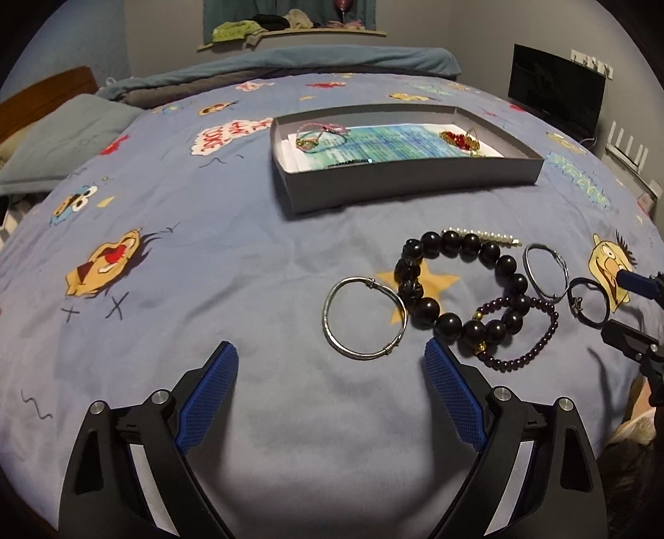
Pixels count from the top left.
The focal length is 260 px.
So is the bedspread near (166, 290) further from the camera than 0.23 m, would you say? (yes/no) No
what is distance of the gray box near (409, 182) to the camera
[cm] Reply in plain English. The range from the camera to the gray box near (409, 182) is 19.1 cm.
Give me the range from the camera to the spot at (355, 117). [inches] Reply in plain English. The camera sees the spot at (355, 117) at a depth of 12.2 in.
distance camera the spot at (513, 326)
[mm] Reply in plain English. The distance from the camera to the spot at (513, 326) is 116 mm.
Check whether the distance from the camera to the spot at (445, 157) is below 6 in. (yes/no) No
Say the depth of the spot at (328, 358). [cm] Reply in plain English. Relative to the camera, the spot at (328, 358) sits at a depth of 11.8 cm.
